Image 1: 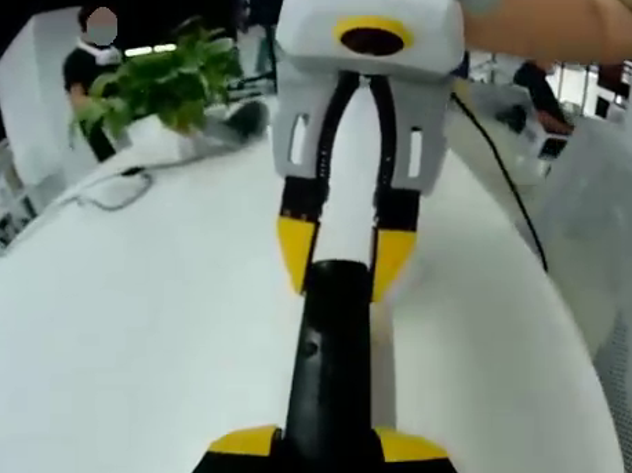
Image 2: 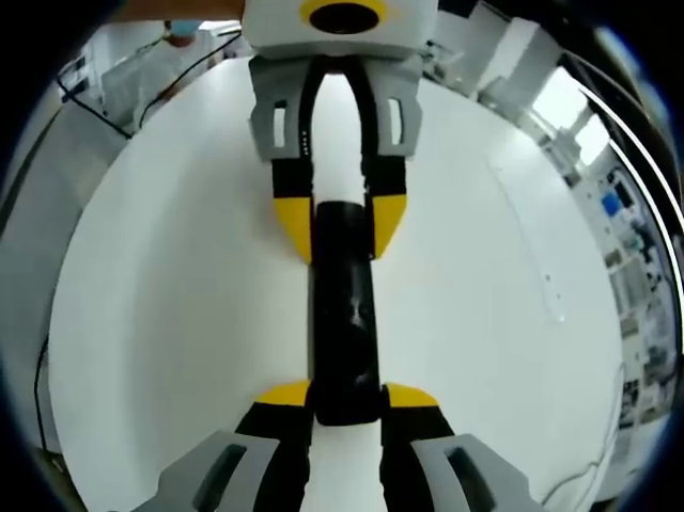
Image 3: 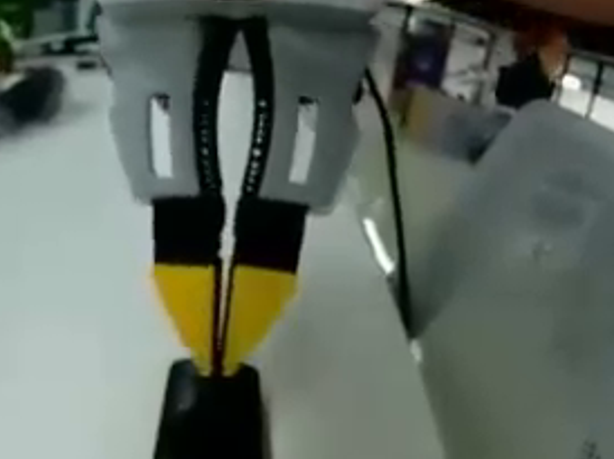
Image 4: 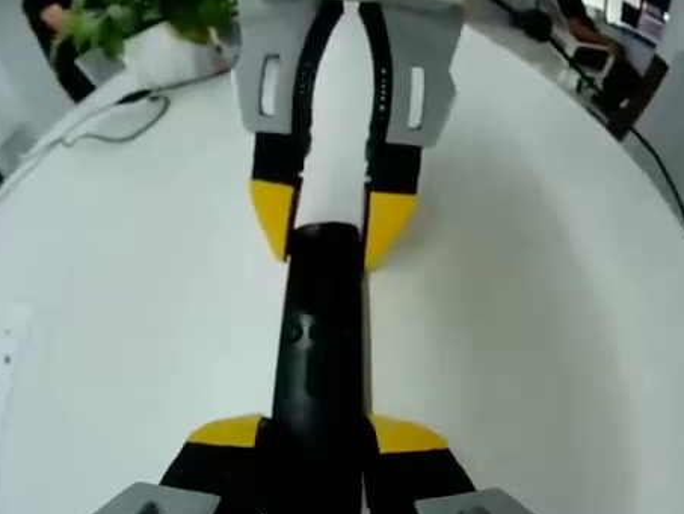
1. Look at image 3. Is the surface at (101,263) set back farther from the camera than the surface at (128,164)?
Yes
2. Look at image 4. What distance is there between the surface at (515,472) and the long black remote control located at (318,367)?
~11.3 centimeters
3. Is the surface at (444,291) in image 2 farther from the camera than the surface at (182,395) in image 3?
Yes
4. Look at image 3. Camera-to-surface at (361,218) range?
~41.9 centimeters
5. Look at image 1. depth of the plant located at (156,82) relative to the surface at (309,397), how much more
~38.1 centimeters
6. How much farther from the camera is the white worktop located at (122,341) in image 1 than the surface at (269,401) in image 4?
6.6 centimeters
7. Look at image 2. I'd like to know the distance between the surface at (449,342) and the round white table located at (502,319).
~7.9 centimeters
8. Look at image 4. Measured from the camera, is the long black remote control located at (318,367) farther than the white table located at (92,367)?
No
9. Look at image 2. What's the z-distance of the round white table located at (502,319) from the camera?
~18.8 centimeters
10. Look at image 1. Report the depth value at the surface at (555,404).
~12.0 centimeters
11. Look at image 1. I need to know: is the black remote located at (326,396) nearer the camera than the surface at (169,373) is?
Yes
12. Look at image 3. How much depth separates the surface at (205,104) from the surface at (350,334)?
~10.1 centimeters
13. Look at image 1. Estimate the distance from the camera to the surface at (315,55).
~12.1 centimeters
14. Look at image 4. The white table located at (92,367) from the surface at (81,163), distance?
~36.8 centimeters
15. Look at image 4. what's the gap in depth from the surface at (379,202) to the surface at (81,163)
~20.0 centimeters
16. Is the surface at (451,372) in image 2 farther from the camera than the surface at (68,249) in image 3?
No
